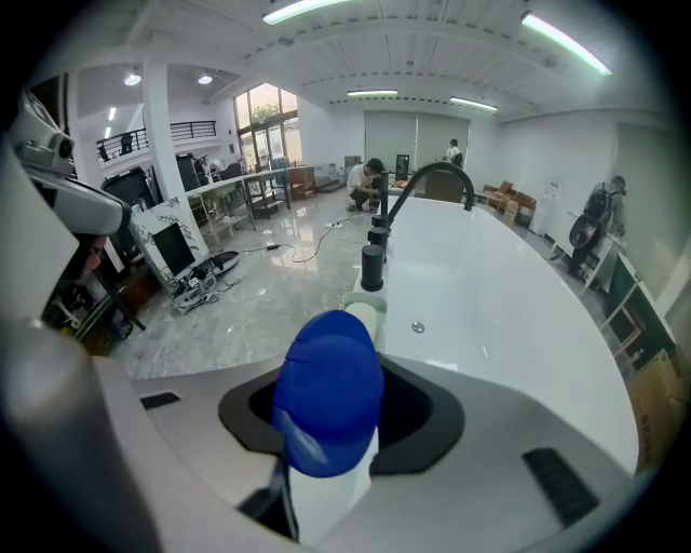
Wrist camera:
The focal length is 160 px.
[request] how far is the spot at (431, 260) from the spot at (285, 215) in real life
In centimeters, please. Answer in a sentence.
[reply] Measured in 3D, the distance from the spot at (285, 215) to the spot at (431, 260) is 244.1 centimeters.
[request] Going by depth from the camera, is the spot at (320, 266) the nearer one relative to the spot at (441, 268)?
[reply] No.
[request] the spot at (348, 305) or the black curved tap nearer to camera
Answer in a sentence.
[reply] Between the spot at (348, 305) and the black curved tap, the one closer to the camera is the spot at (348, 305).
